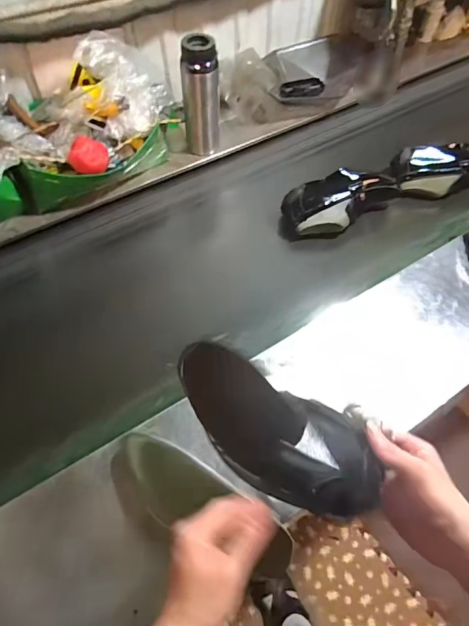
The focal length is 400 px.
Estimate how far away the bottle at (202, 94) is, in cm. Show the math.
Opposite edges: (198, 32), (202, 156)
Real size: about 27.8 cm
Apparent size = sqrt((202 - 198)^2 + (156 - 32)^2) = 124 px
Depth = focal length * real size / apparent size = 400 * 27.8 / 124 = 89.7 cm
